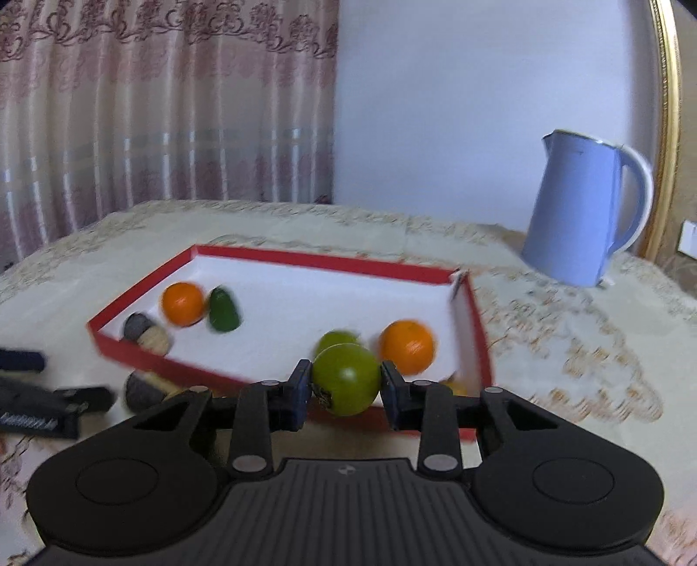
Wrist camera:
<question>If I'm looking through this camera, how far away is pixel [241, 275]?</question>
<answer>I'd say 36.4 cm.</answer>
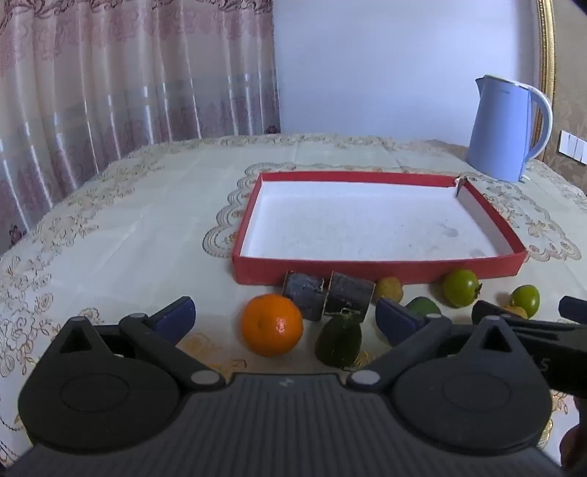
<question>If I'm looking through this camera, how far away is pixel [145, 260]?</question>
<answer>I'd say 27.8 cm.</answer>
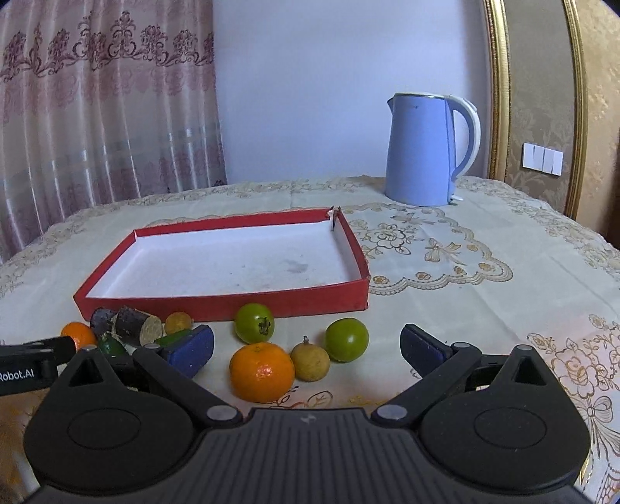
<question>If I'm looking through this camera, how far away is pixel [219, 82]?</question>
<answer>I'd say 118.9 cm.</answer>
